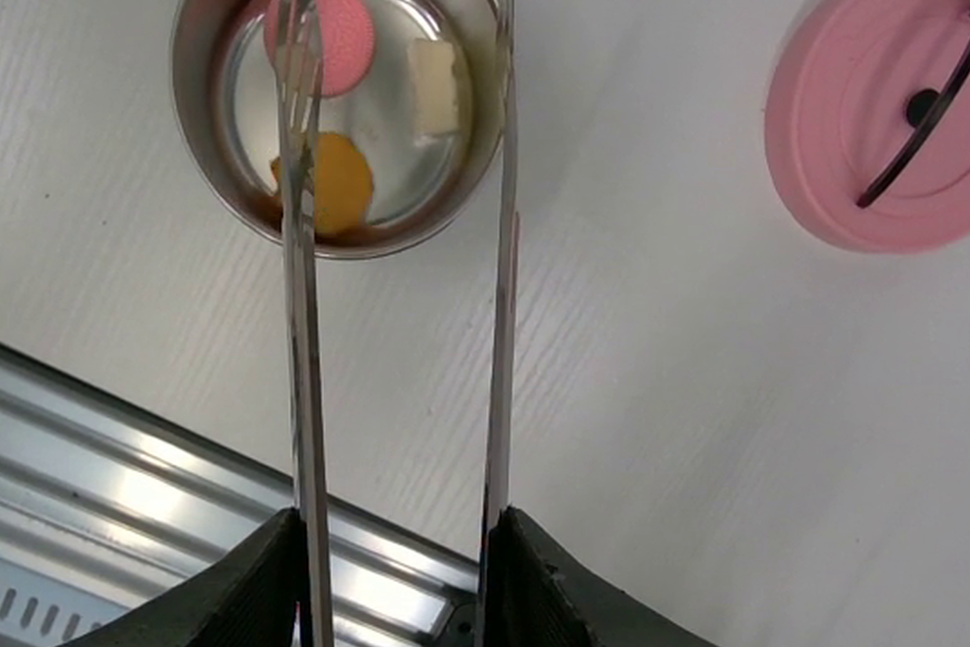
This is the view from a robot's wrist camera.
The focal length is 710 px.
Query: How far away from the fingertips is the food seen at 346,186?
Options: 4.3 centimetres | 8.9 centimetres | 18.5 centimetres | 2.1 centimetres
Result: 18.5 centimetres
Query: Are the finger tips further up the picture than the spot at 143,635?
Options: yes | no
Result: yes
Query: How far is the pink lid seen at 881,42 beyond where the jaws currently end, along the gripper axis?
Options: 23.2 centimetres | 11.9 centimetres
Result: 23.2 centimetres
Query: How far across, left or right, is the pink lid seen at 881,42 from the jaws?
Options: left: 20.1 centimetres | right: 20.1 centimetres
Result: right: 20.1 centimetres
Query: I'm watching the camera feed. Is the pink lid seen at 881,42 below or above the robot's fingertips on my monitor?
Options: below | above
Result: above
